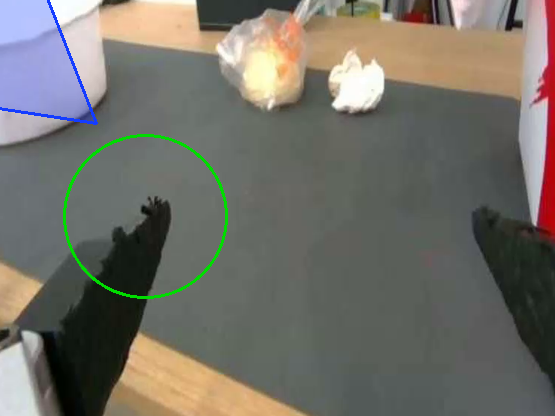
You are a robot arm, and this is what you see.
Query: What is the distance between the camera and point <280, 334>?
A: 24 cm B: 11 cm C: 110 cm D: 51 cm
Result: A
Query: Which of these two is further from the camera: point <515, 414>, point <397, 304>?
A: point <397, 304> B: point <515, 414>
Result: A
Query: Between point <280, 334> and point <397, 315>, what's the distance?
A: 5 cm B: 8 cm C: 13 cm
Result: B
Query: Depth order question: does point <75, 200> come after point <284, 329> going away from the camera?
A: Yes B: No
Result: A
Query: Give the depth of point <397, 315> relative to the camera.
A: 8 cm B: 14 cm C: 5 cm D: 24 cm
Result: D
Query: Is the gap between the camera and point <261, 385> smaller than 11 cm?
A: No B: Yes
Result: A
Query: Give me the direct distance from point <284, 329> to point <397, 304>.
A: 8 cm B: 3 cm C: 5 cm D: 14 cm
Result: A
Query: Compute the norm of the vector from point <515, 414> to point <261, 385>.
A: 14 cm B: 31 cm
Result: A
